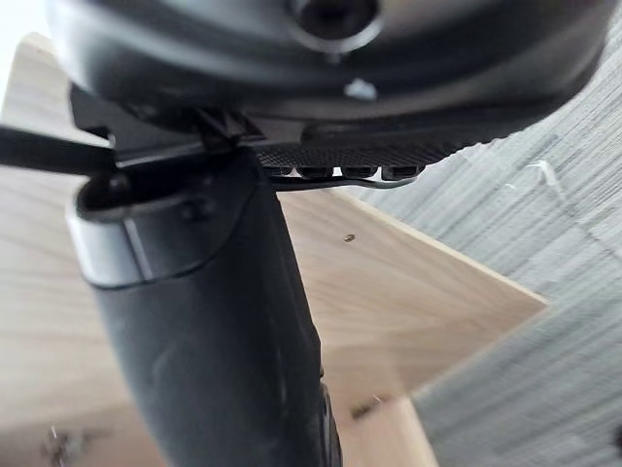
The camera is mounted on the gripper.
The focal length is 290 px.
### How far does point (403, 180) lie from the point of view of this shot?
Approximately 125 millimetres.

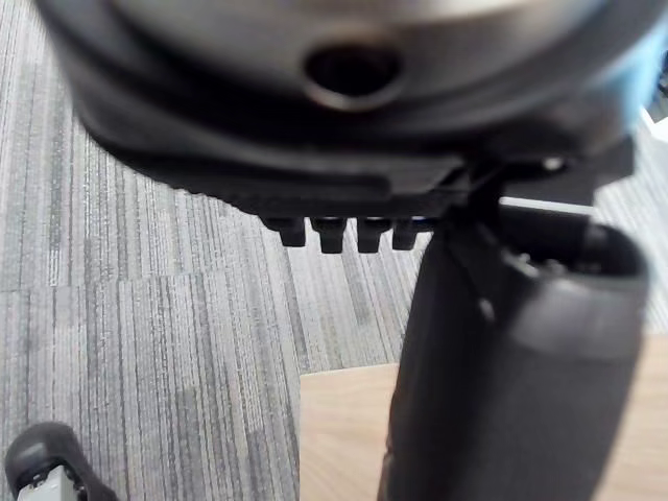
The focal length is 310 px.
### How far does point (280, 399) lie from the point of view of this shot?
Approximately 439 millimetres.

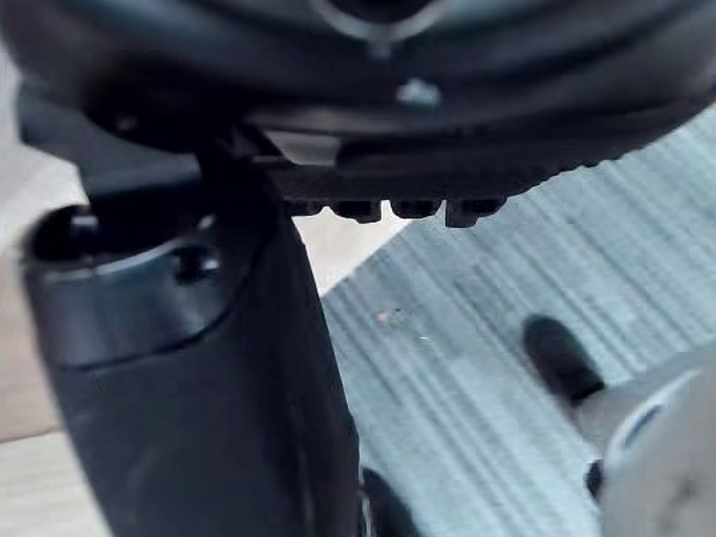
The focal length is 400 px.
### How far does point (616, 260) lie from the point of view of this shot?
Approximately 561 millimetres.

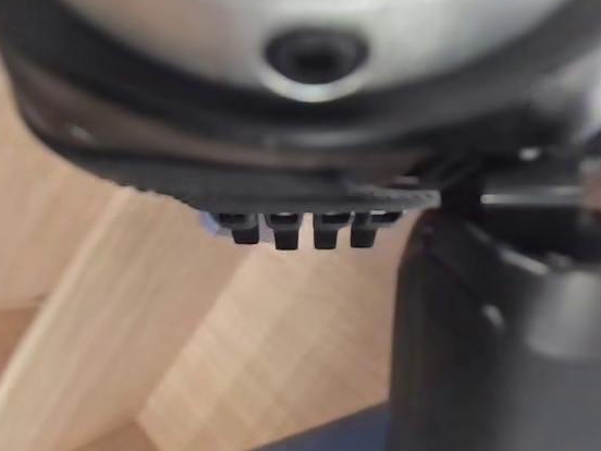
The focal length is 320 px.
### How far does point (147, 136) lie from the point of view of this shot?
Approximately 72 millimetres.

